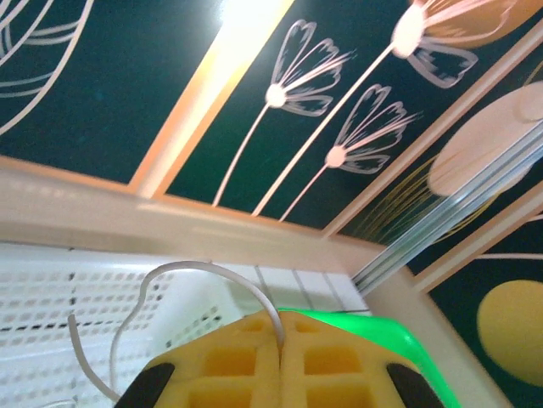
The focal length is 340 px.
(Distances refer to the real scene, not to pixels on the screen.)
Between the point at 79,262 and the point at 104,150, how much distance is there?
4.39 inches

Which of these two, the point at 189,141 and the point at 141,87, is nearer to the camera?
the point at 141,87

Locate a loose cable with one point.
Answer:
[204, 268]

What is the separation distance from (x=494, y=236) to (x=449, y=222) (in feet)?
0.28

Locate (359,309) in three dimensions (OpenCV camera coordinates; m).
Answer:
(0.193, 0.224, 0.723)

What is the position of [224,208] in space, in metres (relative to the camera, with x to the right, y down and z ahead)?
(-0.061, 0.004, 0.454)

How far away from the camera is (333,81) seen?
37.0 centimetres

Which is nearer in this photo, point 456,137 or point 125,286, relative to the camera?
point 125,286

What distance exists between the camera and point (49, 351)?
0.30m

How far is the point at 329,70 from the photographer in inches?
14.04

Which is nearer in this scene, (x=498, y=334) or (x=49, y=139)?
(x=49, y=139)

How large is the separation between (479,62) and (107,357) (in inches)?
22.16

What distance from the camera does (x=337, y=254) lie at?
700 mm

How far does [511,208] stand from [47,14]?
76.5 cm

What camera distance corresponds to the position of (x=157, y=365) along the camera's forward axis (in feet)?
0.21

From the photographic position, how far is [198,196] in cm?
42.0

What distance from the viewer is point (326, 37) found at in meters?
0.33

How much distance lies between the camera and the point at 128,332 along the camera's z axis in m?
0.36
